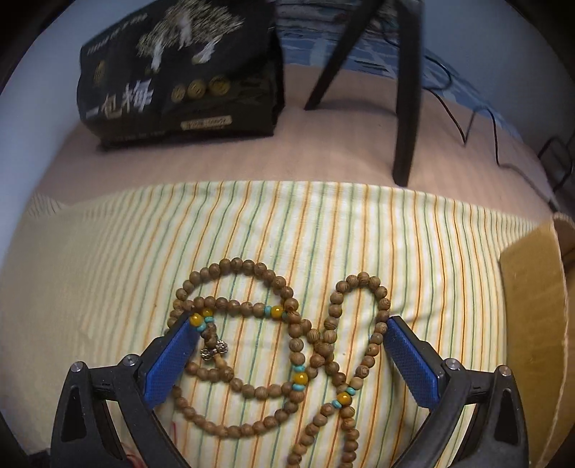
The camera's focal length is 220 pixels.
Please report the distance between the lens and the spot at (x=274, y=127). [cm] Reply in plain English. The distance from the camera to the spot at (x=274, y=127) is 17 centimetres.
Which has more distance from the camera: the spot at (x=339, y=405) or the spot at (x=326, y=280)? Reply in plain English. Of the two, the spot at (x=326, y=280) and the spot at (x=339, y=405), the farther is the spot at (x=326, y=280).
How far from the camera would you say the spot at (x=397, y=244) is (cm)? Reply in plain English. The z-distance from the camera to the spot at (x=397, y=244) is 12 centimetres.
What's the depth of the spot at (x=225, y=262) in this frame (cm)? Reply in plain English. From the look of it, the spot at (x=225, y=262) is 11 centimetres from the camera.
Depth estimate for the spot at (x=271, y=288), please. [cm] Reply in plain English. The camera is separated from the spot at (x=271, y=288) by 11 centimetres.
